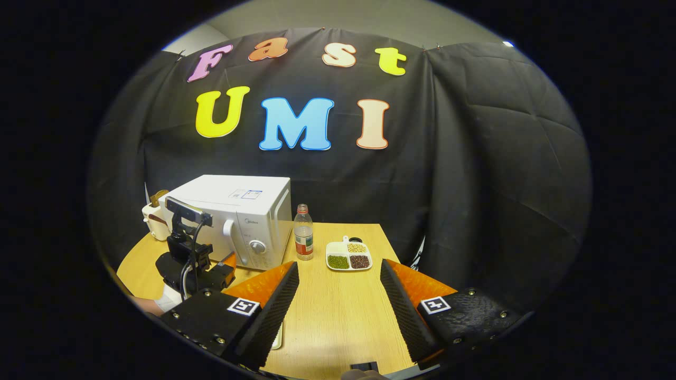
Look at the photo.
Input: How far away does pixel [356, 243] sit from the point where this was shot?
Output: Looks like 622 millimeters.
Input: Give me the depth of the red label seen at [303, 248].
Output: 507 millimeters or so.
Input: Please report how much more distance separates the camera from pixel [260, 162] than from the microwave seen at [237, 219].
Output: Around 413 millimeters deeper.
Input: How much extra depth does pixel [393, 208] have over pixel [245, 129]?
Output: 209 millimeters, approximately.
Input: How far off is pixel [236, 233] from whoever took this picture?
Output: That's 365 millimeters.
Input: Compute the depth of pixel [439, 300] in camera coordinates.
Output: Pixel [439, 300] sits about 61 millimeters away.
